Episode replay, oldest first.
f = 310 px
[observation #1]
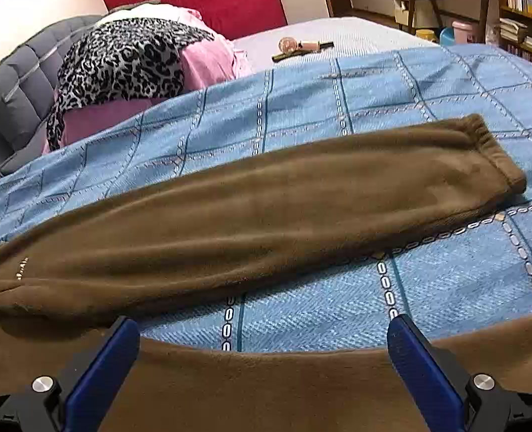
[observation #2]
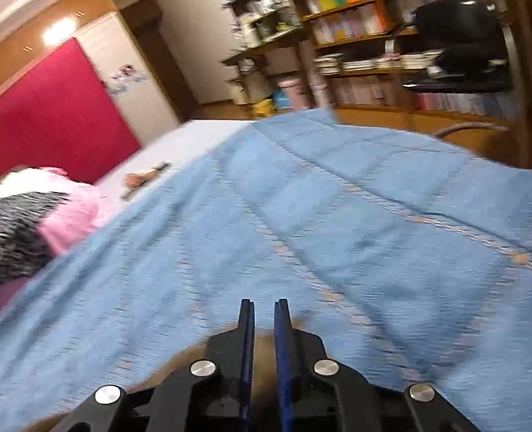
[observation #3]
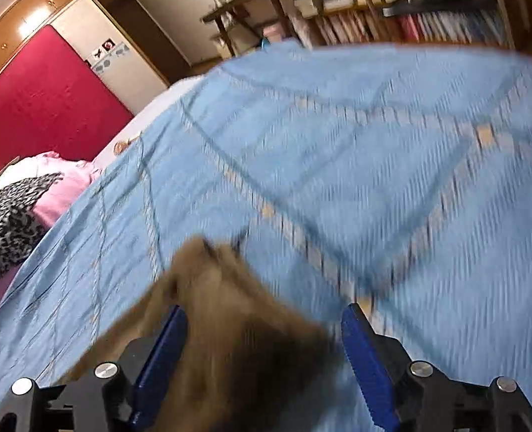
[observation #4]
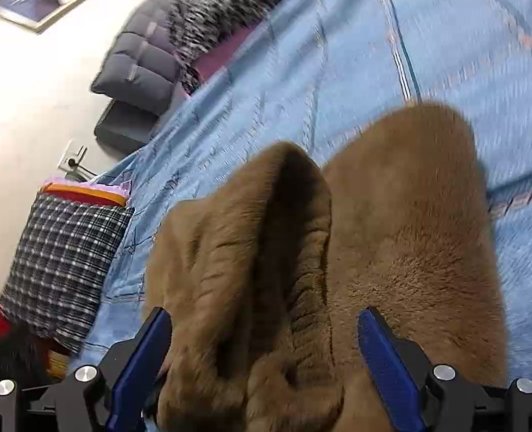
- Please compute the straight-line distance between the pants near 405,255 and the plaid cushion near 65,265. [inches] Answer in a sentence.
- In the real scene, the pants near 405,255 and the plaid cushion near 65,265 are separated by 33.5 inches, point to point.
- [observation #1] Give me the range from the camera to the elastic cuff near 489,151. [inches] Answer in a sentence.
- In camera coordinates, the elastic cuff near 489,151 has a depth of 10.8 inches.
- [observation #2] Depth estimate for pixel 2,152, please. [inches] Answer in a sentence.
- The camera is separated from pixel 2,152 by 97.9 inches.
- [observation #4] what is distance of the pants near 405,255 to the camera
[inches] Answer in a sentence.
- The pants near 405,255 are at a depth of 5.0 inches.
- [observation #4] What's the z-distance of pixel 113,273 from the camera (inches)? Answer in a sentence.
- The picture puts pixel 113,273 at a depth of 28.2 inches.
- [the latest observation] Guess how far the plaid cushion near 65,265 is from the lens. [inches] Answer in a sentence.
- The camera depth at the plaid cushion near 65,265 is 27.8 inches.
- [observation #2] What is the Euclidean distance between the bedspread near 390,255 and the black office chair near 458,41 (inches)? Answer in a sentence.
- Going straight from the bedspread near 390,255 to the black office chair near 458,41 covers 50.5 inches.
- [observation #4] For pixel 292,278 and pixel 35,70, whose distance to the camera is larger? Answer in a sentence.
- Of the two, pixel 292,278 and pixel 35,70, the farther is pixel 35,70.
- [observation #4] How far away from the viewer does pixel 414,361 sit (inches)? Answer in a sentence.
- The depth of pixel 414,361 is 3.2 inches.
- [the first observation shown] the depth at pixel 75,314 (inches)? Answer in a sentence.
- By my estimate, pixel 75,314 is 9.7 inches from the camera.
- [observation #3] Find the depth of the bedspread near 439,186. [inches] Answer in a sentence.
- By my estimate, the bedspread near 439,186 is 6.3 inches from the camera.
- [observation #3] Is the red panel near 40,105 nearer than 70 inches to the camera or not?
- no
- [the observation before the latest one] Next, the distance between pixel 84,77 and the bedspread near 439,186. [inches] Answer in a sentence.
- A straight line from pixel 84,77 to the bedspread near 439,186 would be 144.6 inches long.
